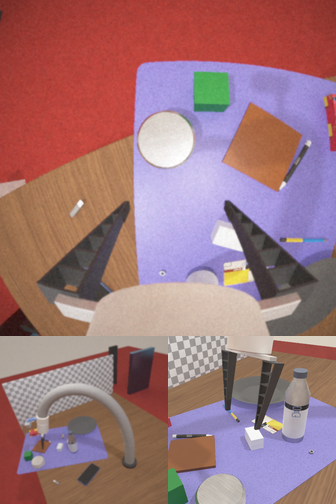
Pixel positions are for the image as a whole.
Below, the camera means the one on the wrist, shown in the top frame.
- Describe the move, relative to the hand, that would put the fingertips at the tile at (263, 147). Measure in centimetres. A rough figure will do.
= 14 to the right, 3 up and 14 forward
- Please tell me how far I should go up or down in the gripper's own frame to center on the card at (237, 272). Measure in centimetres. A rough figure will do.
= 20 down
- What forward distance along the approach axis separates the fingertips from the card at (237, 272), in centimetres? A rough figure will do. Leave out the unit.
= 9
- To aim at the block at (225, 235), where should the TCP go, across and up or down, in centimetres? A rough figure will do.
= 7 to the right and 10 down
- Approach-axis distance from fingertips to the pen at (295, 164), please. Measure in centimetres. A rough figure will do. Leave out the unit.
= 13
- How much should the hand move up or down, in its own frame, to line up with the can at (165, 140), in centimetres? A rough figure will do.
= 4 up
